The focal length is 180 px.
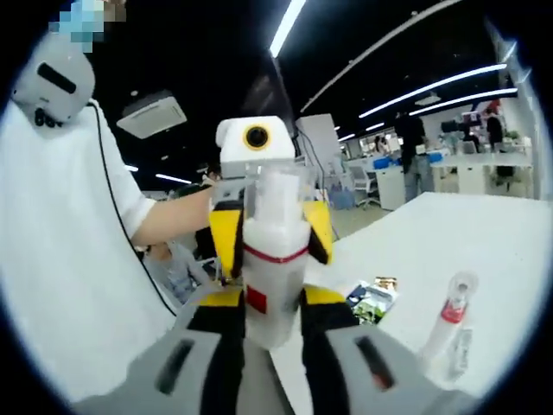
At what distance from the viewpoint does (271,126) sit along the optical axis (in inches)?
6.67

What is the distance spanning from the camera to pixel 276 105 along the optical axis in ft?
1.847

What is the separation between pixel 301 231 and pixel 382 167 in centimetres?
333.9

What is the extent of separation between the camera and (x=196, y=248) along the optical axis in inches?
62.88

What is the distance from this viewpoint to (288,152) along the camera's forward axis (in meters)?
0.182

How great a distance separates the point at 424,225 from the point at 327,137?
4.683 m

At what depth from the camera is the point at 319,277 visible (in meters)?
0.512

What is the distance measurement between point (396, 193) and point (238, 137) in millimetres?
3008

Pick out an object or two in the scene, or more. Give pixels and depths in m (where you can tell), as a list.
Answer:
- red-banded tube (451,316)
- white bottle (274,259): 0.081 m

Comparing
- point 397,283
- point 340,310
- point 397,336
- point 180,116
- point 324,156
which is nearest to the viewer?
point 340,310

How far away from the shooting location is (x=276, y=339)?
0.325 ft

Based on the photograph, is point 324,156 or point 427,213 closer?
point 427,213

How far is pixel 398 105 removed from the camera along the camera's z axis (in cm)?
366.9

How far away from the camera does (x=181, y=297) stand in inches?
29.32

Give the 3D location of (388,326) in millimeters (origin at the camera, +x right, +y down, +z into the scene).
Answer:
(219, 231, 240)

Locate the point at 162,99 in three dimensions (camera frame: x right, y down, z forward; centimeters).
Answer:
(-149.3, -142.5, 176.6)

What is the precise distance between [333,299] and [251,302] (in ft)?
0.154

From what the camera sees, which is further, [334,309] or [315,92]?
[315,92]
